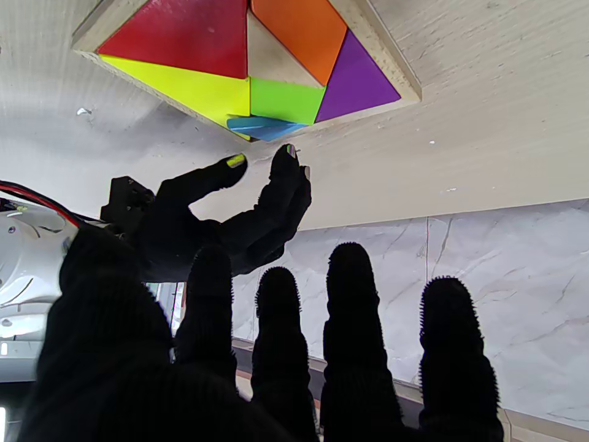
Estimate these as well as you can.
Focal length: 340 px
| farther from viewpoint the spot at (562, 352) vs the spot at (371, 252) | The spot at (371, 252). |
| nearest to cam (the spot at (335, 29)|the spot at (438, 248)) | The spot at (335, 29). |
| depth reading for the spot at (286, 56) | 0.182 metres. |
